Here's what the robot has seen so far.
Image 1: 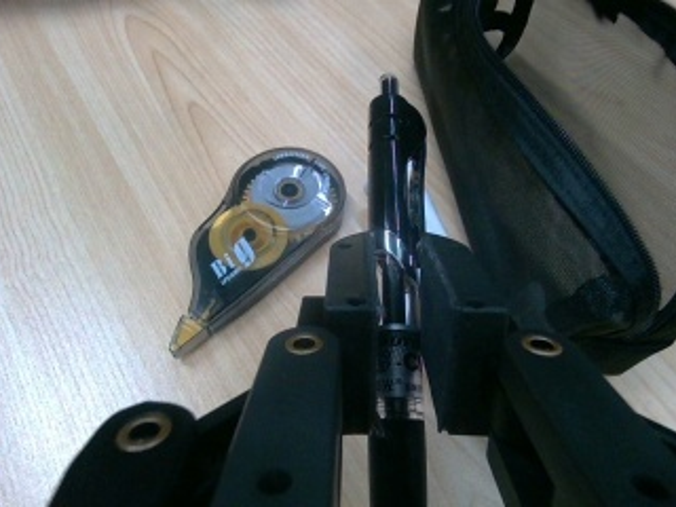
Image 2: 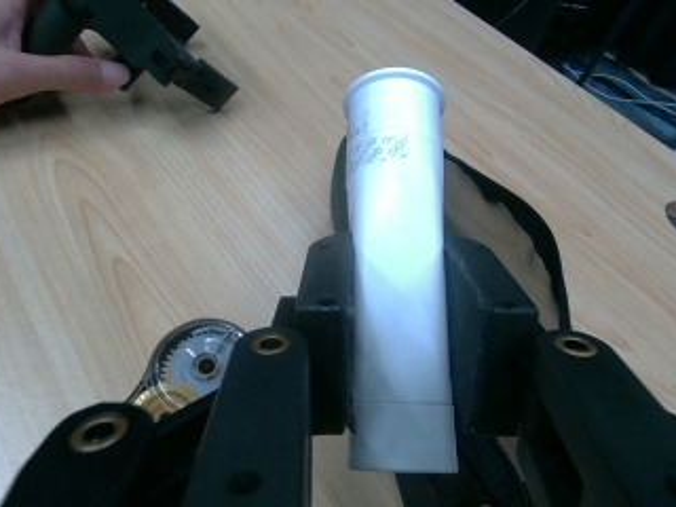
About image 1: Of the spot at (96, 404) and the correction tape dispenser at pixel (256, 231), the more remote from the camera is the correction tape dispenser at pixel (256, 231).
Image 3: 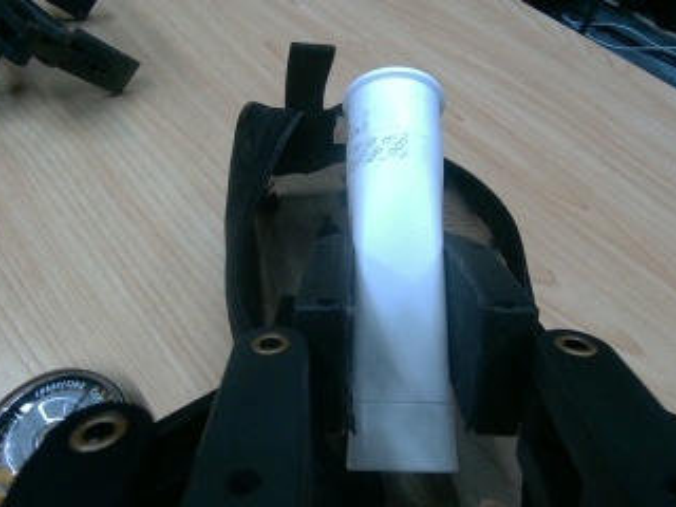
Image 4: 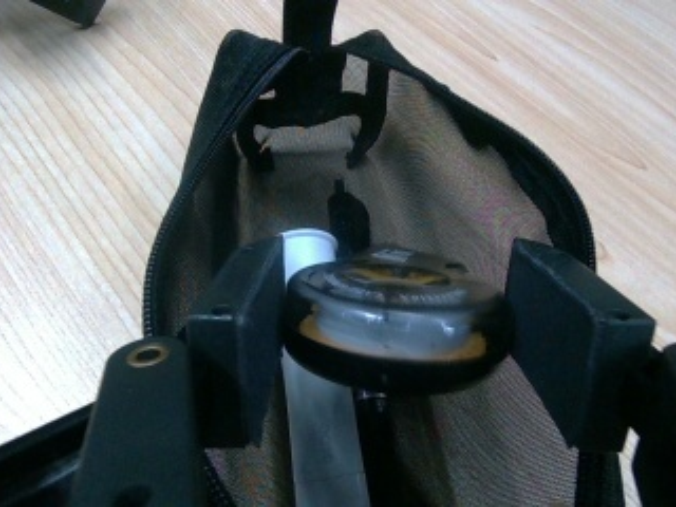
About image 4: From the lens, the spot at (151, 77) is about 22.5 cm away.
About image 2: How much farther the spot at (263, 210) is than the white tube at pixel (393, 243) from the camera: 19.4 cm.
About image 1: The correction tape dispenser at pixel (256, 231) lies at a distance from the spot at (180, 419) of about 12.8 cm.
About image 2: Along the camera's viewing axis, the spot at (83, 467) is 5.3 cm out.
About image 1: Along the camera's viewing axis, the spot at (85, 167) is 21.1 cm out.
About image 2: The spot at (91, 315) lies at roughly 23.1 cm from the camera.
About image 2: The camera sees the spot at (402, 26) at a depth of 48.4 cm.
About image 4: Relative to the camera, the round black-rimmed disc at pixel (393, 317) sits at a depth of 8.6 cm.
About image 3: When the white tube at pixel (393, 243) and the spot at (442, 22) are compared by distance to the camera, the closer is the white tube at pixel (393, 243).
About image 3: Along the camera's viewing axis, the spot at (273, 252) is 22.4 cm out.
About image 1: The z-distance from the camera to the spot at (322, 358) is 7.0 cm.
